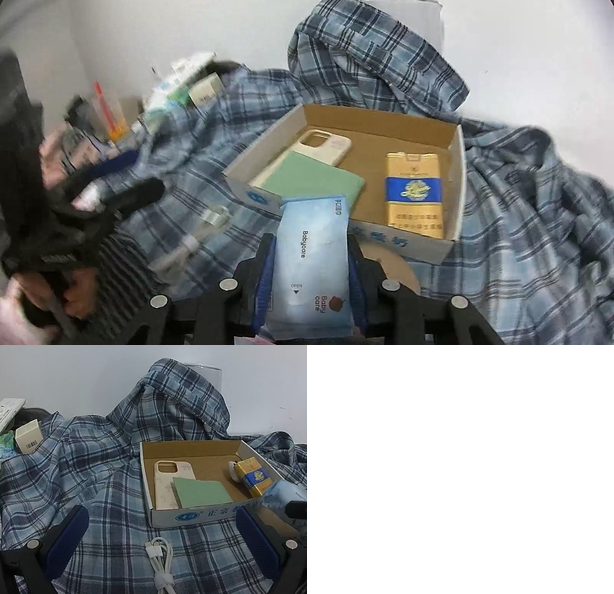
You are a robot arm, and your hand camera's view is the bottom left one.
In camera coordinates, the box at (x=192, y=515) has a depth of 8.7 in.
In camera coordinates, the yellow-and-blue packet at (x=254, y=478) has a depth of 10.6 in.
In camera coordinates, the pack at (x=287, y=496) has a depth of 5.9 in.
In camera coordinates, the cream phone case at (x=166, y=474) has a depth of 12.3 in.
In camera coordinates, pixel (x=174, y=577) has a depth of 6.7 in.
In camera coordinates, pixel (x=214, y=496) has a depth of 10.2 in.
